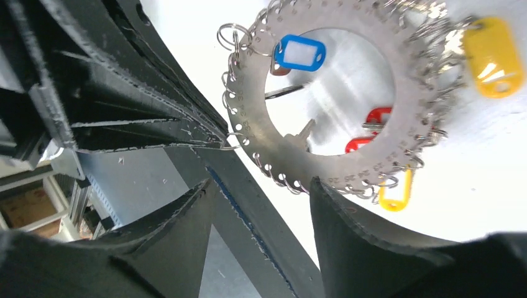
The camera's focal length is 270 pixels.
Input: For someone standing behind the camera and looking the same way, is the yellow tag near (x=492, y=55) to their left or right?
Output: right
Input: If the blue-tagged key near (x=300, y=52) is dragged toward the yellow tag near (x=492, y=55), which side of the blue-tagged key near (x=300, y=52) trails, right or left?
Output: left
